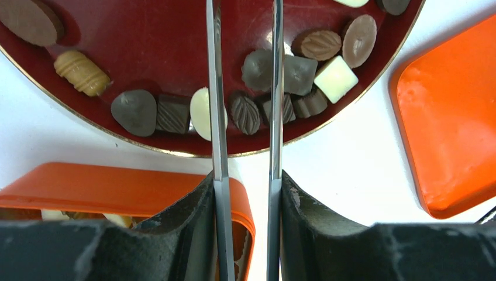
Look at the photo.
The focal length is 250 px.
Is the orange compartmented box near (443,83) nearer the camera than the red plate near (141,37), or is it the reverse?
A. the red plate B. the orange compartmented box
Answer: A
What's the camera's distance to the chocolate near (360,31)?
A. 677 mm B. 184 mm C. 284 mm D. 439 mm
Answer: B
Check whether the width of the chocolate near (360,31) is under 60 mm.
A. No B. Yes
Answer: B
